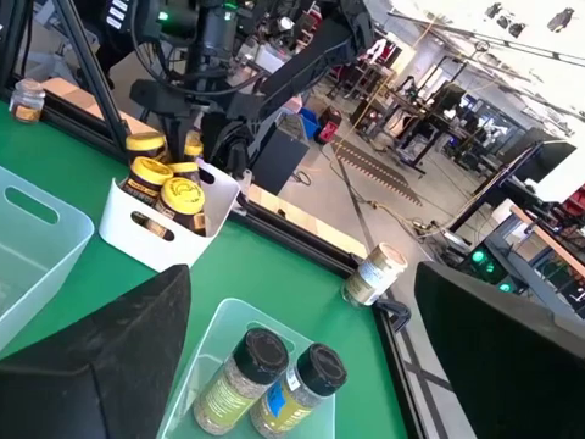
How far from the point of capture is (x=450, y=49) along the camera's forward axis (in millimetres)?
5062

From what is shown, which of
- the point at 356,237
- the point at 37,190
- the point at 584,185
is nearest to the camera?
the point at 37,190

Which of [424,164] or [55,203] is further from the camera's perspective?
[424,164]

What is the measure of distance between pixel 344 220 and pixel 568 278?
1802 millimetres

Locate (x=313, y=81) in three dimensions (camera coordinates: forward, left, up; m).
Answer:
(0.655, -0.034, 0.228)

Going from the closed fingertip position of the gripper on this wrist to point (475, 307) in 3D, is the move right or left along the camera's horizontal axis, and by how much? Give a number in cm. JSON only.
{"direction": "right", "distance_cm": 3.6}

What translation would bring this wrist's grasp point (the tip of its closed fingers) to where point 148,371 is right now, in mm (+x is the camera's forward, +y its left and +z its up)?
(-34, 30, -12)

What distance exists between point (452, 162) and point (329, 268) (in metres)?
5.004

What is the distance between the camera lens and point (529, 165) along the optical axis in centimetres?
379.4

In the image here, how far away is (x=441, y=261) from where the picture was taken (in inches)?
160.26

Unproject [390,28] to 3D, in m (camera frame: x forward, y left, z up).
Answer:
(5.155, -1.245, 2.446)

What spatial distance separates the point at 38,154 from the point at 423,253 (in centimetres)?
380.8

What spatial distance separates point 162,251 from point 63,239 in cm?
12.1

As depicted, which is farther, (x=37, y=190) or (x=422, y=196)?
(x=422, y=196)

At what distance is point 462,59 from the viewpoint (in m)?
5.039

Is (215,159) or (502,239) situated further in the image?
(502,239)

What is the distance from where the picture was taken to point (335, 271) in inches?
29.58

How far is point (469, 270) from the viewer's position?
371.0 centimetres

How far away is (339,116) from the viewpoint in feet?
16.316

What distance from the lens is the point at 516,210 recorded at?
3.662 m

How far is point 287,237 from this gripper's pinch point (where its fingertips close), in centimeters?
61.7

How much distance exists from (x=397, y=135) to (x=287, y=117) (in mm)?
3174

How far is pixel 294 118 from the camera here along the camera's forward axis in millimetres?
2705

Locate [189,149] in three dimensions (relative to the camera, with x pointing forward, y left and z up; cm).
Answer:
(52.2, 13.9, 9.4)

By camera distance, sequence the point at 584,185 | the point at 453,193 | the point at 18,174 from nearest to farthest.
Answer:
the point at 18,174 → the point at 584,185 → the point at 453,193

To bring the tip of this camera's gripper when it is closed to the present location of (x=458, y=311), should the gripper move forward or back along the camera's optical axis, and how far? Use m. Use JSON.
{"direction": "back", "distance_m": 0.021}

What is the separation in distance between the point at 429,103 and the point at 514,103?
0.955 metres
